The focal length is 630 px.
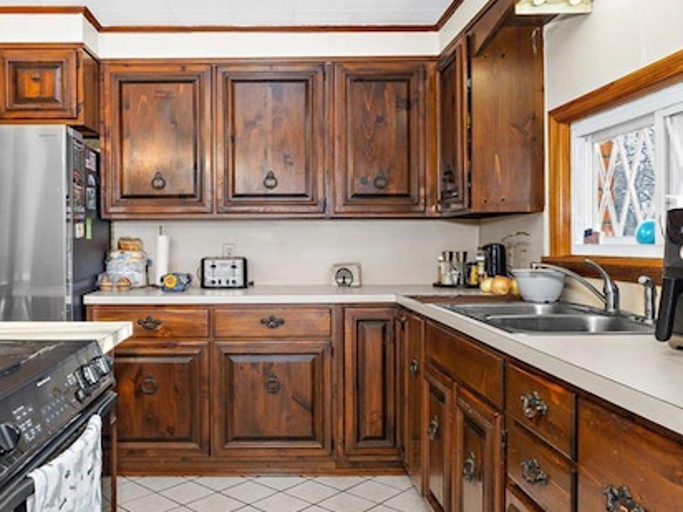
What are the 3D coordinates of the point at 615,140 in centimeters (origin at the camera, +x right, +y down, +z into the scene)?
(104, -45, 255)

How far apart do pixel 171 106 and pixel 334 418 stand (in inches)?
71.5

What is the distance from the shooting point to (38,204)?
277 cm

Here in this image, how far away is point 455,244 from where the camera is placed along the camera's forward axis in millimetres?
3808

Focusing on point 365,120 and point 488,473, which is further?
point 365,120

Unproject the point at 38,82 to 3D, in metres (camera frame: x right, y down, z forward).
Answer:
(-1.48, -0.85, 2.93)

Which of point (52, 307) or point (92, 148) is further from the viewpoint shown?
point (92, 148)

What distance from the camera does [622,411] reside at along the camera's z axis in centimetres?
121

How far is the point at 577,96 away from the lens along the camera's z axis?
2.59 meters

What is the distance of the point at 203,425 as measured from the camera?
3048 millimetres

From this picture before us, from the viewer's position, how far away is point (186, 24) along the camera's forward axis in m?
3.23

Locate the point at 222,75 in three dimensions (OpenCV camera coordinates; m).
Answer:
(-0.63, -0.96, 3.29)

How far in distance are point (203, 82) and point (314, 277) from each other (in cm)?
128

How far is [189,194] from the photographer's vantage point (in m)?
3.28

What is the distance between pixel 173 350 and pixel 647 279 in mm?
2052

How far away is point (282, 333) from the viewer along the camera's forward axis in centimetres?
309

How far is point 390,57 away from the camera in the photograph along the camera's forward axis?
3.40m

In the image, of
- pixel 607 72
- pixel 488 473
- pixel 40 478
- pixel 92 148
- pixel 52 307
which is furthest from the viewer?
pixel 92 148

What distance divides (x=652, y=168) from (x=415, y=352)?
1.18 m

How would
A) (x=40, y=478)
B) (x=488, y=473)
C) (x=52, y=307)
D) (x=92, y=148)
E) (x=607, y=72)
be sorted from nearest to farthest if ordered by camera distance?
1. (x=40, y=478)
2. (x=488, y=473)
3. (x=607, y=72)
4. (x=52, y=307)
5. (x=92, y=148)

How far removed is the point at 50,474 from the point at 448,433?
155 cm

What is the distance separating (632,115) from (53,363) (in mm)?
2066

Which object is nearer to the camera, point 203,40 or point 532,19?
point 532,19
